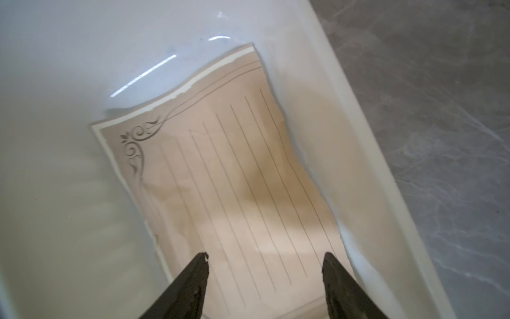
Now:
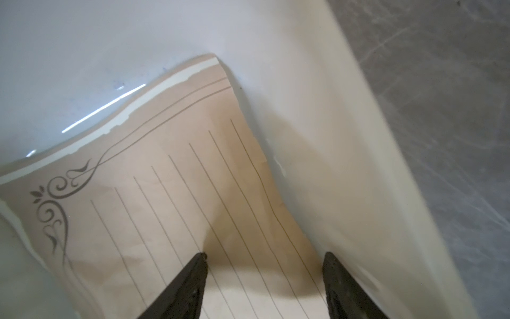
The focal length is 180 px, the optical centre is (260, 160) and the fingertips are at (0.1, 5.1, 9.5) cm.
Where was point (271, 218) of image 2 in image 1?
[286, 162]
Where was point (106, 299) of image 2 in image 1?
[166, 213]
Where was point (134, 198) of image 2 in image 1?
[187, 145]
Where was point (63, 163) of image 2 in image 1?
[142, 117]
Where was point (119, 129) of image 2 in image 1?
[183, 95]
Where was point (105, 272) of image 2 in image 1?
[166, 194]
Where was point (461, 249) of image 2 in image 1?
[442, 148]
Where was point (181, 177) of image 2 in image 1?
[223, 130]
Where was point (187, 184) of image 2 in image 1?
[226, 135]
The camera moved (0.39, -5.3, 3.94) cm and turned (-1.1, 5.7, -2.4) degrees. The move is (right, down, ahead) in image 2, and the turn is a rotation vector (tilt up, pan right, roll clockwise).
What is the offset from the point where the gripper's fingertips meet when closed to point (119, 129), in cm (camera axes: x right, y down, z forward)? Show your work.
In image 1: (183, 95)
Lens distortion: small, but non-square pixels can throw off triangulation
Estimated depth ≈ 9.8 cm
Right of the camera = (x - centre x) × depth / focal length = (119 - 260) × 9.8 / 180 = -7.7 cm
Down from the camera = (y - centre y) × depth / focal length = (129 - 160) × 9.8 / 180 = -1.7 cm
From the fingertips = (right, down, depth) - fingertips = (-7.7, -1.7, 9.8) - (0.1, 5.1, 9.5) = (-7.8, -6.8, 0.3) cm
Would the fingertips close on that exact spot? no
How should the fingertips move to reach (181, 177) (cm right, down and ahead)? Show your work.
In image 1: (223, 130)
Lens distortion: small, but non-square pixels can throw off triangulation
Estimated depth ≈ 10.1 cm
Right of the camera = (x - centre x) × depth / focal length = (181 - 260) × 10.1 / 180 = -4.4 cm
Down from the camera = (y - centre y) × depth / focal length = (177 - 160) × 10.1 / 180 = 1.0 cm
From the fingertips = (right, down, depth) - fingertips = (-4.4, 1.0, 10.1) - (0.1, 5.1, 9.5) = (-4.5, -4.1, 0.6) cm
Would the fingertips close on that exact spot? no
